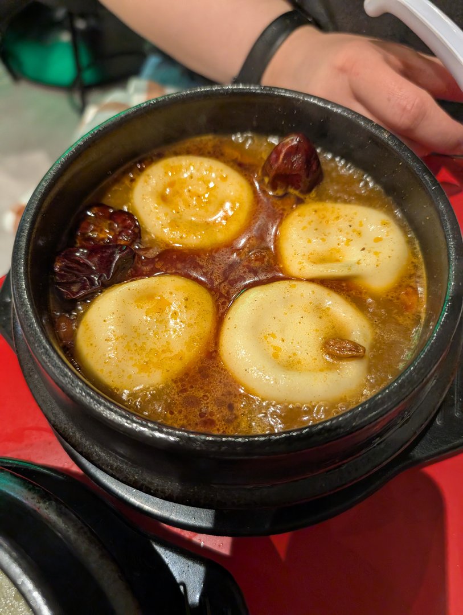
Q1. The black watch strap located at [269, 45] from the round white dumpling located at [293, 343], distance in centimetres? No need to be exact.
A1. 21

Q2. Would the round white dumpling located at [293, 343] make it through a 2.5 centimetres-wide passage? (yes/no)
A2. no

Q3. longest dimension the dried jujube located at [91, 269]
In centimetres, please. No need to be exact.
A3. 3

Q4. Tell me how far into the scene the dried jujube located at [91, 269] sits, measured from the camera. In centimetres, please. No need to be exact.
A4. 23

